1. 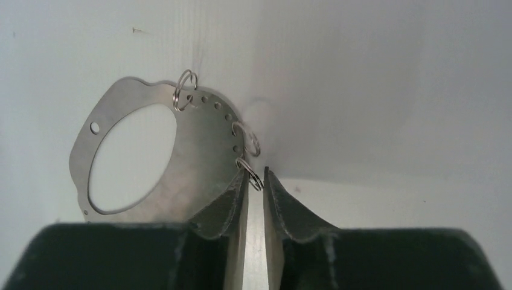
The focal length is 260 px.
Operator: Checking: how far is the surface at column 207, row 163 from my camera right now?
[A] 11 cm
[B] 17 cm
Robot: [B]
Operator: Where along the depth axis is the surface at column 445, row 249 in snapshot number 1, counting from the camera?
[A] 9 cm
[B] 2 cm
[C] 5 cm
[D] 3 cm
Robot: [D]
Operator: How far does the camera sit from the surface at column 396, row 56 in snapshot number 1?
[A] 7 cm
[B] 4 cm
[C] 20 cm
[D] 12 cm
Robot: [D]
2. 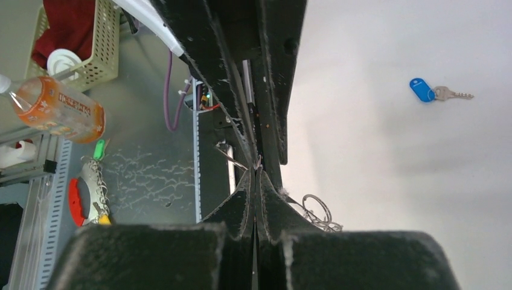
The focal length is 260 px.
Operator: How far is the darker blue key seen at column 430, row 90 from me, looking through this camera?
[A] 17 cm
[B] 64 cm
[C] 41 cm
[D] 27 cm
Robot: [C]
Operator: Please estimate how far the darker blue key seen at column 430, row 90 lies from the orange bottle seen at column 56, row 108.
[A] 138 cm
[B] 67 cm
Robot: [B]
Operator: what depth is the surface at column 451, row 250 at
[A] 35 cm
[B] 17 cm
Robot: [A]
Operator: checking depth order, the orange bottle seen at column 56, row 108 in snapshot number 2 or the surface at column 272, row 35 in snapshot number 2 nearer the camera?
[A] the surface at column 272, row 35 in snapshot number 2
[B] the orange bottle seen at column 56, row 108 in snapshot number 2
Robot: [A]
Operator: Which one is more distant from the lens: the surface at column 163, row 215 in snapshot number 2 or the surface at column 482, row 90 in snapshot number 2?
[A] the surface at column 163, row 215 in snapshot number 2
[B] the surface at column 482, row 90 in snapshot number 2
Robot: [A]
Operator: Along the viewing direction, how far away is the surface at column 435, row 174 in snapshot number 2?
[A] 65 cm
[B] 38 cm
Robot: [B]
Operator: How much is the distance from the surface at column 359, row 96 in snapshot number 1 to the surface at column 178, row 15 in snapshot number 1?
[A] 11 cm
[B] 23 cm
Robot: [A]
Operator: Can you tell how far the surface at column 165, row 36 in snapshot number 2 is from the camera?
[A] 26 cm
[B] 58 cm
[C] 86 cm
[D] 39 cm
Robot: [D]
